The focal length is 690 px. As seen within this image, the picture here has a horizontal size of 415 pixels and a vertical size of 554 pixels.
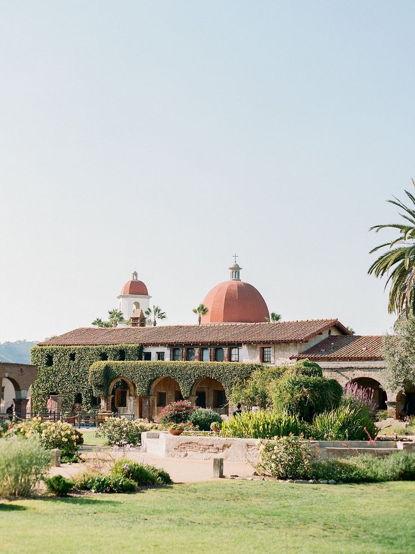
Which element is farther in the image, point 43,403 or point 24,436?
point 43,403

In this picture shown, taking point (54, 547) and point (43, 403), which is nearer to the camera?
point (54, 547)

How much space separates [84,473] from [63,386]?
4191 centimetres

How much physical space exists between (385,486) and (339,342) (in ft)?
107

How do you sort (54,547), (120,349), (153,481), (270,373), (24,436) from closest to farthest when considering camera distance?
(54,547) → (153,481) → (24,436) → (270,373) → (120,349)

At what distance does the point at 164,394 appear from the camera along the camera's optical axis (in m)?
54.6

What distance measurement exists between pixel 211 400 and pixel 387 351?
1656cm

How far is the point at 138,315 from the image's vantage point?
219 feet

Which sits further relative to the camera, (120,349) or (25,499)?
(120,349)

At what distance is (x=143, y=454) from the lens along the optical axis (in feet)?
75.0

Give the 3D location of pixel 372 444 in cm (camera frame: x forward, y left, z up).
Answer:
(1983, -478, -484)

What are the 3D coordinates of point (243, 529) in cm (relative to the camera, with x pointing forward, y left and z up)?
(1068, -57, -393)

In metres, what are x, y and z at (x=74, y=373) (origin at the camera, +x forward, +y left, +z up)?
(54.69, 10.62, -7.68)

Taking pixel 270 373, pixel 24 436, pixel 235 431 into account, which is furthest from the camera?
pixel 270 373

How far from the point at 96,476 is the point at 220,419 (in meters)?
13.8

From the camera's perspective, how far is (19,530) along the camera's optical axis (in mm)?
9867

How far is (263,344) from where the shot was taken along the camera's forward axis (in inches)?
1923

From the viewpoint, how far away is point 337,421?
21.0 metres

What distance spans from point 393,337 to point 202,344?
1587 centimetres

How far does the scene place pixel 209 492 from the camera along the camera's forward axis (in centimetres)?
1437

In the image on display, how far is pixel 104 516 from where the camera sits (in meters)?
11.2

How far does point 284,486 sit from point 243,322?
172ft

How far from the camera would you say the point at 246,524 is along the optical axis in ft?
36.4
